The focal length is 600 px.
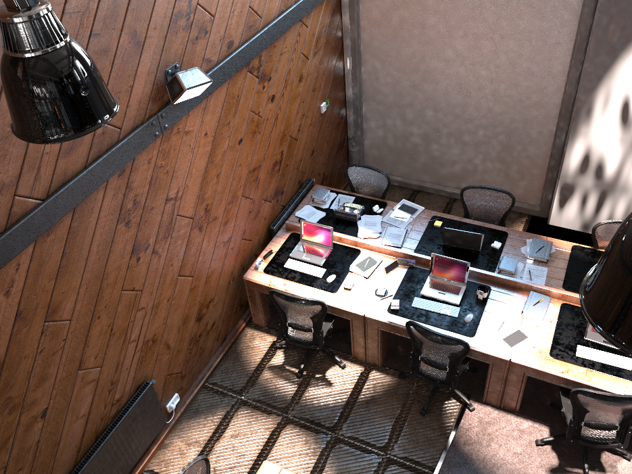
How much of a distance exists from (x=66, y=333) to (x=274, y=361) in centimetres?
250

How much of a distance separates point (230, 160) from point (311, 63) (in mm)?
1761

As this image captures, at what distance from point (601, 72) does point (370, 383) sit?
389 cm

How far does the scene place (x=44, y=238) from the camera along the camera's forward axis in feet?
12.8

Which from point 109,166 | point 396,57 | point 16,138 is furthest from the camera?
point 396,57

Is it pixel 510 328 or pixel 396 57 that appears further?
pixel 396 57

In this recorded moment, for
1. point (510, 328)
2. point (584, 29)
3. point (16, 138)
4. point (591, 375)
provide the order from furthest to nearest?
point (584, 29) → point (510, 328) → point (591, 375) → point (16, 138)

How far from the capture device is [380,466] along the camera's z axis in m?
5.35

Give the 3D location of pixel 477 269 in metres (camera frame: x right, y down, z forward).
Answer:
(1.60, 0.32, 5.92)

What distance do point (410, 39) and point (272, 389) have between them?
4.27 meters

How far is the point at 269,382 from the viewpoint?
241 inches

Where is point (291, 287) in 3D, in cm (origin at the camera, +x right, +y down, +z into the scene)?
(-25, 51, 607)

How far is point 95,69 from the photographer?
2.50 metres

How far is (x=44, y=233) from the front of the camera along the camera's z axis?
3889mm

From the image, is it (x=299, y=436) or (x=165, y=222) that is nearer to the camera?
(x=165, y=222)

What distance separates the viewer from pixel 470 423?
5573mm

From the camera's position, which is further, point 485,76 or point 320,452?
point 485,76

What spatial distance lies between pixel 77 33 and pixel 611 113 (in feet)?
17.0

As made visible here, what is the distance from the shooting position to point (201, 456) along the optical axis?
4.42 metres

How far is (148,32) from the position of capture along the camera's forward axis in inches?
169

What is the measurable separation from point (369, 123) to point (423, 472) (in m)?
4.55

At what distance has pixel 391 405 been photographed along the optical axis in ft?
19.0

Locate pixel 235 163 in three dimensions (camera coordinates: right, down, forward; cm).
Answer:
(-77, -70, 579)
